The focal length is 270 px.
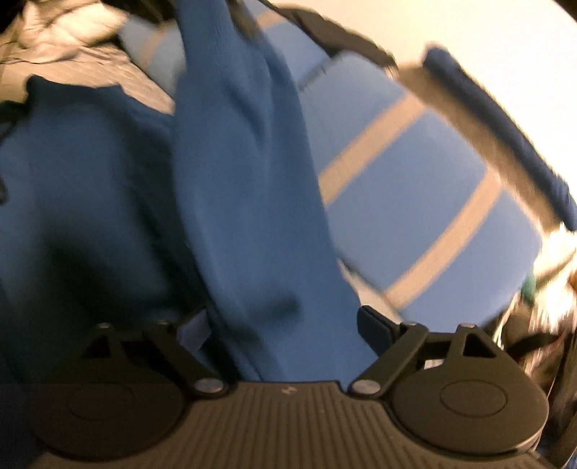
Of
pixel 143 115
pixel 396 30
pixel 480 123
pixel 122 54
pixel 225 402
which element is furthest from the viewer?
pixel 396 30

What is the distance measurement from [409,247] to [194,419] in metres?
0.422

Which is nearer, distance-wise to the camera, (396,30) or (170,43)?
(170,43)

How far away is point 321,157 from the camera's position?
43.5 centimetres

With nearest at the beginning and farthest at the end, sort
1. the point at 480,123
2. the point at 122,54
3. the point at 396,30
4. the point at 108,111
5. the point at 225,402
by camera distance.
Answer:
the point at 225,402 < the point at 108,111 < the point at 480,123 < the point at 122,54 < the point at 396,30

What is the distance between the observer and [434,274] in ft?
1.301

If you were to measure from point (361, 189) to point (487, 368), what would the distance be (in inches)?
15.45

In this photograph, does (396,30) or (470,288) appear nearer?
(470,288)

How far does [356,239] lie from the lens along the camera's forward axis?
0.432 m

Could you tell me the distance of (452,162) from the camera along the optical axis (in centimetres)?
38.1

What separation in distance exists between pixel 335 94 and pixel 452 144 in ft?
0.745

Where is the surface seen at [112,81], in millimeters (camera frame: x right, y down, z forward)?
(-388, -359, 415)

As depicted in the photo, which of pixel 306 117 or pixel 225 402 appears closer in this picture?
pixel 225 402

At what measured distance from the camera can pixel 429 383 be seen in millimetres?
53

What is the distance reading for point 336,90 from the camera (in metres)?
0.423

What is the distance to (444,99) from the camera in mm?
444

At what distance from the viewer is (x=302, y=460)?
0.114ft

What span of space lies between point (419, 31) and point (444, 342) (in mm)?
890

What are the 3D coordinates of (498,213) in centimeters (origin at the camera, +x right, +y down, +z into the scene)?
(36.8, -5.4, 36.2)

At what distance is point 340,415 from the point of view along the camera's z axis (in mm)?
47

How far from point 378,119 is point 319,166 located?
135mm

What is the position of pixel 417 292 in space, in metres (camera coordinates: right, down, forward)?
(0.217, 0.080, 0.410)

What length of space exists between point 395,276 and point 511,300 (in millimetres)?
250
